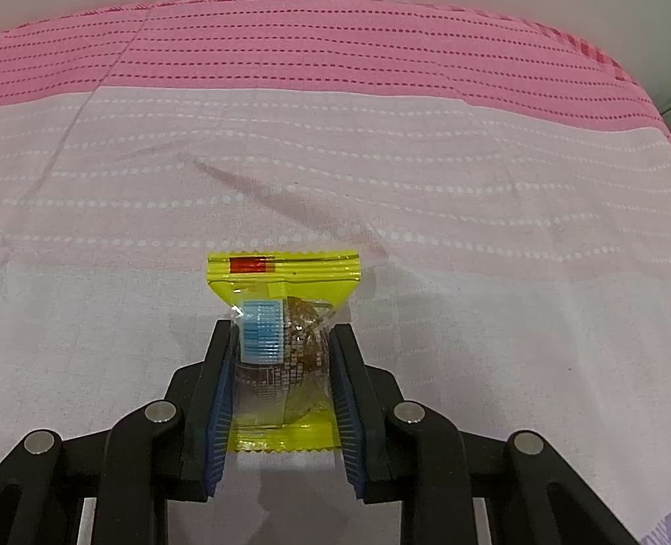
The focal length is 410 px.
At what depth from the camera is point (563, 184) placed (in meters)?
0.198

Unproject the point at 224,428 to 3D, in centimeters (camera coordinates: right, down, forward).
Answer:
(-2.4, 3.6, 8.5)

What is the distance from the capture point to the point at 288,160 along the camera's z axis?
7.01 inches

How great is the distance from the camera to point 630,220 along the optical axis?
0.191m

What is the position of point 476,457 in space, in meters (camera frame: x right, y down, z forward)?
(0.030, 0.038, 0.074)

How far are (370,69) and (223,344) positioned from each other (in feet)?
0.688

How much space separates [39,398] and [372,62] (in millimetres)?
264

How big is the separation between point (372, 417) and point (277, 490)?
0.147 feet

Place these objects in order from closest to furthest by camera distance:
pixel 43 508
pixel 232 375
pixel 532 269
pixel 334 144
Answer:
pixel 43 508, pixel 232 375, pixel 532 269, pixel 334 144

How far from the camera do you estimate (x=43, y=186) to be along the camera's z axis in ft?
0.495

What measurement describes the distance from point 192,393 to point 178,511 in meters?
0.043

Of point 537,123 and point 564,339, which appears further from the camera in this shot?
point 537,123

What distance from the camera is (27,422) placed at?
9.7cm

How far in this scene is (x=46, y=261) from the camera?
0.130 metres

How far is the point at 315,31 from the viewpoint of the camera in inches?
10.22

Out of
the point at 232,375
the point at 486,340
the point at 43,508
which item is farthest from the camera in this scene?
the point at 486,340

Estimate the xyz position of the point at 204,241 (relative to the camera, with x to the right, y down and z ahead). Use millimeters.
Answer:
(-49, -11, 147)

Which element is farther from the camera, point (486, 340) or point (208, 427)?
point (486, 340)

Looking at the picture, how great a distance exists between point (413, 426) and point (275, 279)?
2.14 inches

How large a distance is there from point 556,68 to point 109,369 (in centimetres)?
37.0

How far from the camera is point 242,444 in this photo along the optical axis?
10.9 cm

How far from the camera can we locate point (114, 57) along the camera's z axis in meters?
0.222

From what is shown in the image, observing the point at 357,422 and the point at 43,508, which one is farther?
the point at 357,422
